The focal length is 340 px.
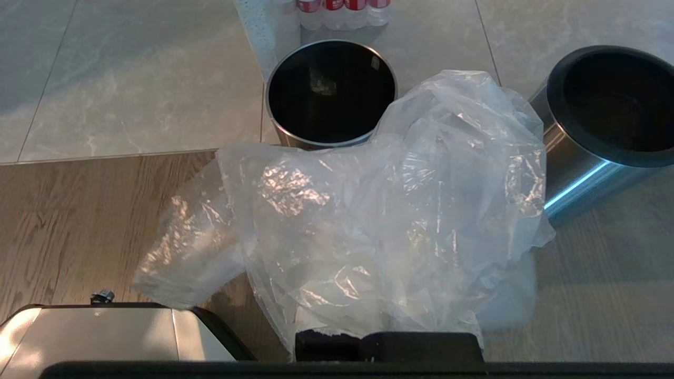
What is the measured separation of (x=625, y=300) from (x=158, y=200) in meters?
1.030

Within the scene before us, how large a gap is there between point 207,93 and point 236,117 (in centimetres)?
11.9

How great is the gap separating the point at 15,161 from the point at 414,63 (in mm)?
1058

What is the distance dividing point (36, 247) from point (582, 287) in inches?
46.65

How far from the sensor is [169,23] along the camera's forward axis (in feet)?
3.335

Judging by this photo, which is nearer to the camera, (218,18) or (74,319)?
(74,319)

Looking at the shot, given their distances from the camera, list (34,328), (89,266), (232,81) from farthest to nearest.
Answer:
1. (232,81)
2. (89,266)
3. (34,328)

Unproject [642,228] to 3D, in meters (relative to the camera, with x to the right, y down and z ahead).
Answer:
(0.676, 0.080, 0.748)

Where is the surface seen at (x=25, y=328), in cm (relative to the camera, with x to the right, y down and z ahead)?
(-41.7, 18.1, 45.2)

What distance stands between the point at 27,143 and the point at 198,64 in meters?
0.478

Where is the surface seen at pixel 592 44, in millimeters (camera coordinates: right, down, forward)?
(708, -411, 934)

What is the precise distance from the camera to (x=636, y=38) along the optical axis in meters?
0.936

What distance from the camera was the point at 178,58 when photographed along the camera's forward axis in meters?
0.960

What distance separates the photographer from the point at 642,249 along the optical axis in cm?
73.1

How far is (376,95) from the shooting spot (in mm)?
592

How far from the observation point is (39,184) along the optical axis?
82.2cm

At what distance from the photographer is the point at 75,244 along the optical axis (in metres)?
0.761

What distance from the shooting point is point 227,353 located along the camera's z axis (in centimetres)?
43.2

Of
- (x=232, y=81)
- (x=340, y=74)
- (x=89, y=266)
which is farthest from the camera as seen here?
(x=232, y=81)

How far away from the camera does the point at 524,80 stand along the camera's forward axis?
890 millimetres

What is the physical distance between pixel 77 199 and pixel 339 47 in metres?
0.717

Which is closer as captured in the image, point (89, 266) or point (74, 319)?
point (74, 319)

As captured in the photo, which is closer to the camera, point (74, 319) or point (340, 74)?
point (74, 319)
